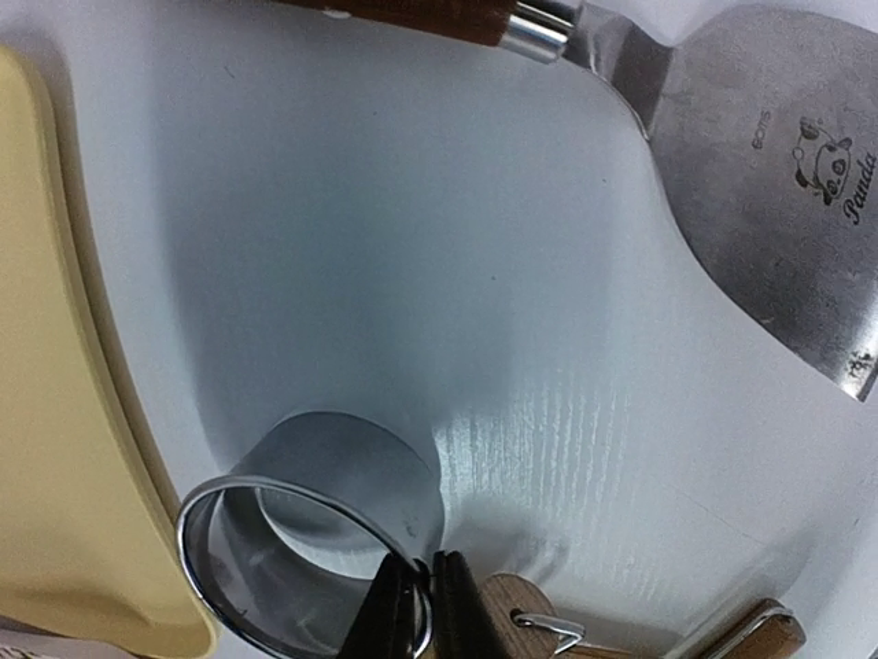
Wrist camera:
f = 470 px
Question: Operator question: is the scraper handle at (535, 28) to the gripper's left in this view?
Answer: no

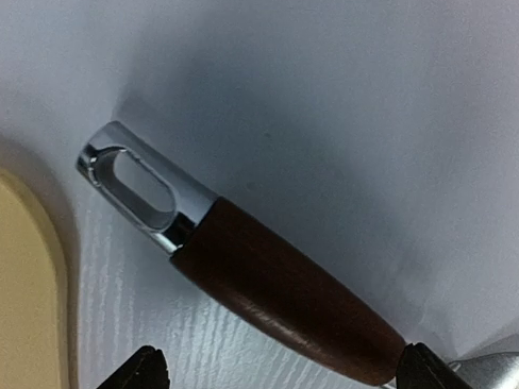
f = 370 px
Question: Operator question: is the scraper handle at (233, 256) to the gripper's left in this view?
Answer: yes

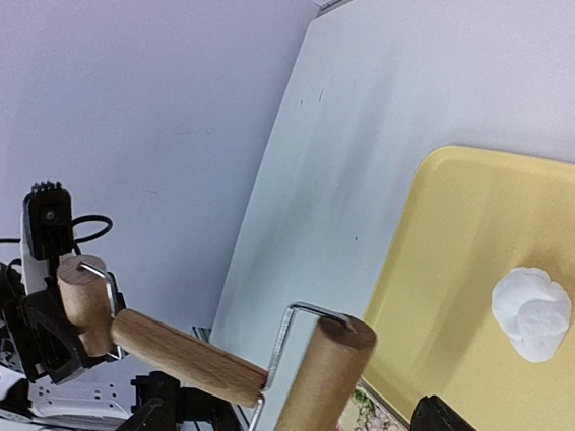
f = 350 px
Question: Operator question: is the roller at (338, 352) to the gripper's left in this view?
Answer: no

